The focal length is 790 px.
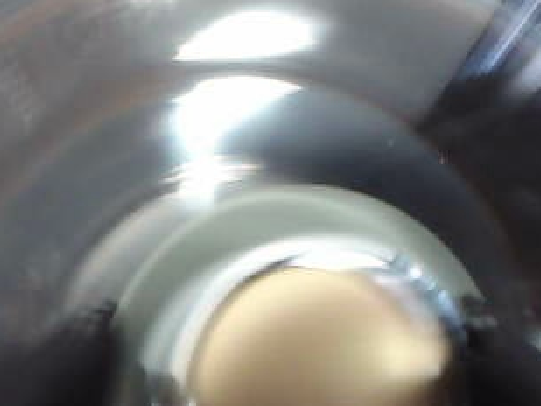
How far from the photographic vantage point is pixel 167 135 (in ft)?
0.643

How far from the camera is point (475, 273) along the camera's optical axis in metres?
0.203

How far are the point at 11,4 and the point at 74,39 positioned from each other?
0.62 inches

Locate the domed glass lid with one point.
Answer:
(27, 112)

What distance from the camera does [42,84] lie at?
0.189m

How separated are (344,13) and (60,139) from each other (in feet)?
0.248

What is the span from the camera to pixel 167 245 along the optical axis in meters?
0.137

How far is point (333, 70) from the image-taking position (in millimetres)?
199

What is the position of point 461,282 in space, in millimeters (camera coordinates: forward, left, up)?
(197, -47, -20)

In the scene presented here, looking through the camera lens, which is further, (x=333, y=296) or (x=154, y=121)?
(x=154, y=121)

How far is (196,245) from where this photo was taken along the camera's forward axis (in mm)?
131

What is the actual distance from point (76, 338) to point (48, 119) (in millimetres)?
87

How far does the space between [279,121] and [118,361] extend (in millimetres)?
90

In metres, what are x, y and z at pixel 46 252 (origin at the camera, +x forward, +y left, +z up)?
(0.192, 0.054, -0.012)

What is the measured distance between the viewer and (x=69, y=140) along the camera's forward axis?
7.60 inches

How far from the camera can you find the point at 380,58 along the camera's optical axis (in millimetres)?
198

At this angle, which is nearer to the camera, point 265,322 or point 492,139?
point 265,322
